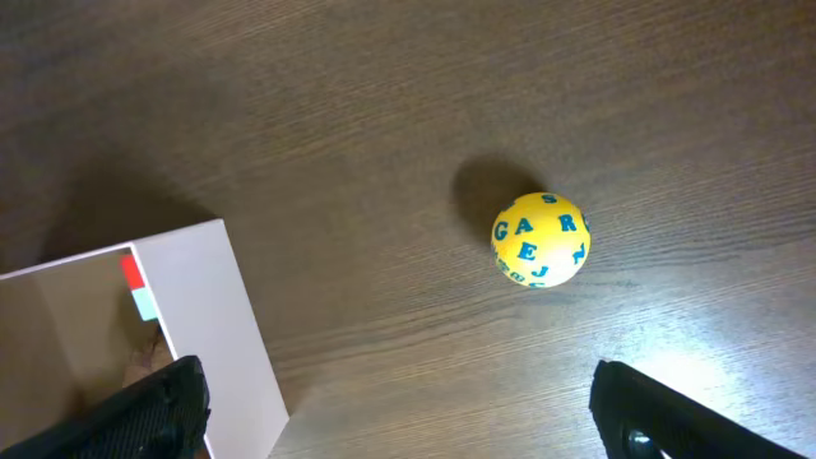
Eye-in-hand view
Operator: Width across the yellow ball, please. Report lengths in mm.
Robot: I'd say 62 mm.
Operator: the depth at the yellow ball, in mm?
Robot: Somewhere near 263 mm.
